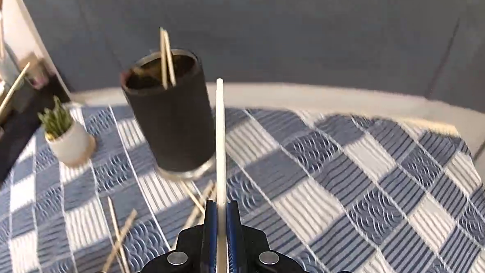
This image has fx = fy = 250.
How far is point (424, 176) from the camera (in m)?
0.307
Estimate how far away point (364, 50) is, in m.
0.386
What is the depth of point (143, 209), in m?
0.360
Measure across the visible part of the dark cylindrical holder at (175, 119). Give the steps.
Actual span ~ 9.7 cm
Edge pixels: (143, 132), (209, 102)
Span in the image = sqrt((209 - 143)**2 + (132 - 102)**2) = 72 px
